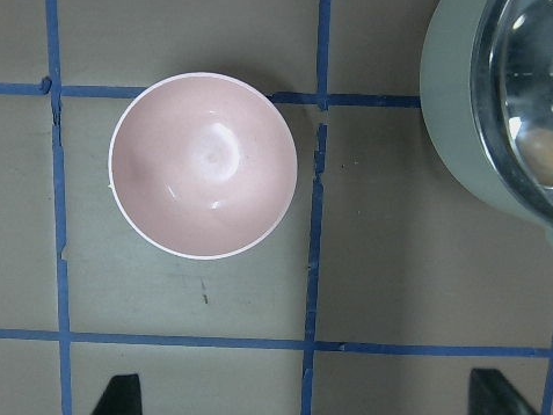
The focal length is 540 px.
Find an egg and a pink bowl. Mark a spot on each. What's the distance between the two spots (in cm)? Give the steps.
Egg: pixel (551, 154), depth: about 41.9 cm
Pink bowl: pixel (203, 158), depth: about 48.2 cm
Difference across the image: about 27.9 cm
Depth difference = 48.2 - 41.9 = 6.3 cm
Straight-line distance = sqrt(difference across the image^2 + depth difference^2) = sqrt(27.9^2 + 6.3^2) = 28.6 cm
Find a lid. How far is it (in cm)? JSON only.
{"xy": [551, 42], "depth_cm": 42.5}
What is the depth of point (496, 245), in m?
0.503
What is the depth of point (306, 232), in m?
0.503
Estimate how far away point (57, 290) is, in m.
0.518
